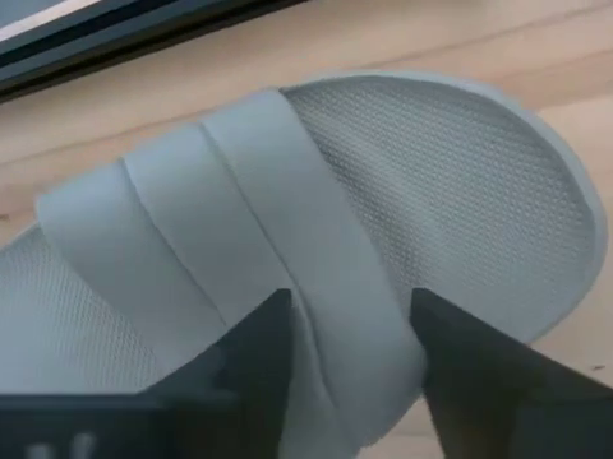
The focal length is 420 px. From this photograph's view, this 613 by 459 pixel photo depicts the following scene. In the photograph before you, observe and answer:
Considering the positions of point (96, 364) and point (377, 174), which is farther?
point (96, 364)

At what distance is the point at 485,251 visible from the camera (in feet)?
0.346

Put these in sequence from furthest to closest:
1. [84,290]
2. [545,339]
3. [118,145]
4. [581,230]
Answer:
1. [118,145]
2. [545,339]
3. [84,290]
4. [581,230]

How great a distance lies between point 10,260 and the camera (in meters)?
0.133

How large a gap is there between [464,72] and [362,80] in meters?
0.074

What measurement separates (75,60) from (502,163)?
0.211m

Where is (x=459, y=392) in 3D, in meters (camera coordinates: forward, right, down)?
(0.077, 0.029, 0.031)

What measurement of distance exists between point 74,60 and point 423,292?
0.689 feet

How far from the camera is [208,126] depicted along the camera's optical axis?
0.108 m

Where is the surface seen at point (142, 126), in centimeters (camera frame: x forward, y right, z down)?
(20.9, -8.2, -5.1)

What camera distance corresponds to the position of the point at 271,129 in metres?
0.104

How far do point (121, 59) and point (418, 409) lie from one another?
21.9 cm

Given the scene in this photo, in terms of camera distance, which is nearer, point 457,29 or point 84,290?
point 84,290

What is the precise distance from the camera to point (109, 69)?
213 millimetres

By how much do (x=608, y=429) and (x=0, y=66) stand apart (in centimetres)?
29.3

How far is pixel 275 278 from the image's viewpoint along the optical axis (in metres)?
0.109

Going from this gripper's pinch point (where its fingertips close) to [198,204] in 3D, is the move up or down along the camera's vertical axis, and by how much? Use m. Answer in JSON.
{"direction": "up", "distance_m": 0.026}

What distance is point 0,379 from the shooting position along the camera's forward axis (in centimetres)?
13.7

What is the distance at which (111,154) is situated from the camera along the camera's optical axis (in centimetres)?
21.5

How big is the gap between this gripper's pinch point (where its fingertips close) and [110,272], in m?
0.068

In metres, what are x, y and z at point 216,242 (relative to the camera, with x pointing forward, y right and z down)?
(0.109, -0.023, 0.004)

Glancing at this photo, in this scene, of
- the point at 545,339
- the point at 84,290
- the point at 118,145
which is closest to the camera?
the point at 84,290

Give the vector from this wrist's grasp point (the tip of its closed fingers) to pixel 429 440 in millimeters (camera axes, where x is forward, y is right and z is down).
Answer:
(64, 40, 70)

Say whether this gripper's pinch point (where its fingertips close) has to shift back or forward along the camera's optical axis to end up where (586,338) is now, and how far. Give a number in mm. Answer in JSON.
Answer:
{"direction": "forward", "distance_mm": 42}

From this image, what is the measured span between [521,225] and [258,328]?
7.0 centimetres

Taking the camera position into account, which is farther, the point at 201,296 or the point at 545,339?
the point at 545,339

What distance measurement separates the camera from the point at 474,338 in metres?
0.075
